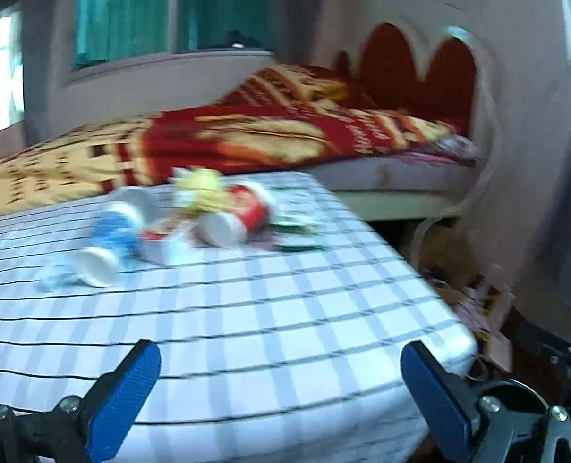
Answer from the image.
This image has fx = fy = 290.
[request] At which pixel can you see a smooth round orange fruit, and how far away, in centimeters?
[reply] not in view
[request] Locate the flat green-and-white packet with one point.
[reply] (296,234)
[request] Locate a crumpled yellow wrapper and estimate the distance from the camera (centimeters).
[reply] (199,186), 32.8 cm
